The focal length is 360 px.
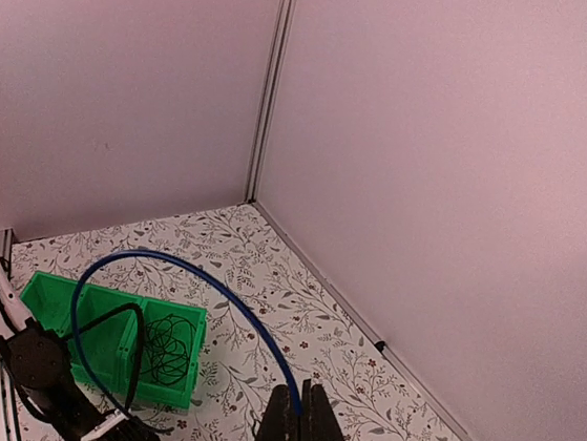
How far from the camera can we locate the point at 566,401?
0.406m

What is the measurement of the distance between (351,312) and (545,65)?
637 millimetres

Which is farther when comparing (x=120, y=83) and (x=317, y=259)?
(x=317, y=259)

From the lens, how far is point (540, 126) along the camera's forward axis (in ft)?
1.355

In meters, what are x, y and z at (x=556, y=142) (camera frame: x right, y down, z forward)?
(0.366, -0.108, 0.398)

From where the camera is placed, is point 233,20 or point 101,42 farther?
point 233,20

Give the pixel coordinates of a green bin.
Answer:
(114, 331)

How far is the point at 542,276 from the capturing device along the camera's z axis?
1.450 ft

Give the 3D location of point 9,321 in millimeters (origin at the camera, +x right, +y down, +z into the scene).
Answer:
(-326, 118, 311)

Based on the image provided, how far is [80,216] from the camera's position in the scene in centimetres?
85.6

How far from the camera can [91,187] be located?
833 millimetres

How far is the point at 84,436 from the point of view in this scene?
0.273 meters

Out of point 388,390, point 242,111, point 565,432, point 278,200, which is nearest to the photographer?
point 565,432

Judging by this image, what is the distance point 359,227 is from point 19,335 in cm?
65.1

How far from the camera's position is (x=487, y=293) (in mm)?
527

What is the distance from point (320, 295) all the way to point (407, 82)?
1.653ft

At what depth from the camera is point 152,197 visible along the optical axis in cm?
95.7

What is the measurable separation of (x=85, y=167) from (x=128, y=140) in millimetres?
133
